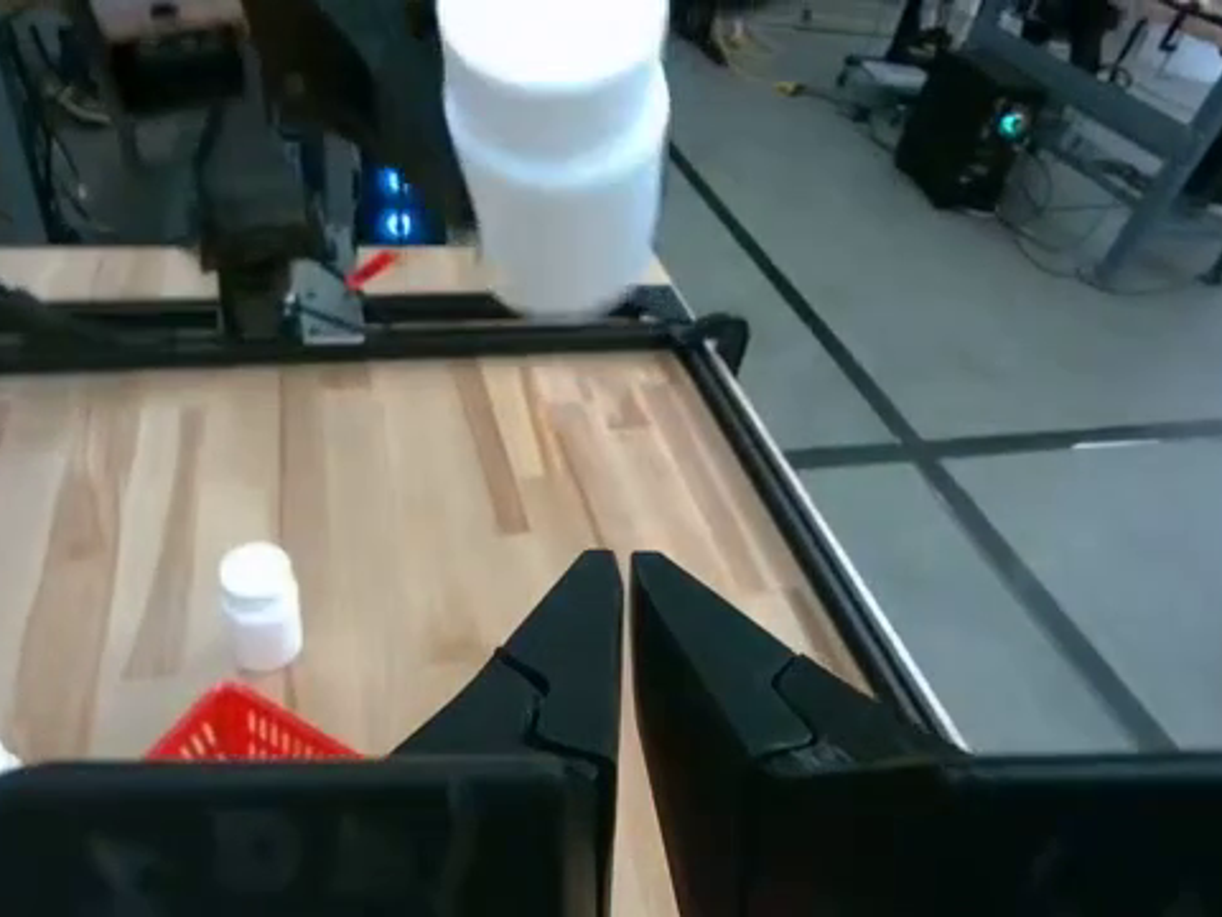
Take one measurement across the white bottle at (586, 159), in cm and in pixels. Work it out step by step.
True size ≈ 3.6 cm
Endpoints: (459, 159), (663, 159)
Size in the image = 663 - 459 = 204 px
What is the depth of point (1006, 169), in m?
3.340
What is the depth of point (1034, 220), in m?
3.413
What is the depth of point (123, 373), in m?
0.644
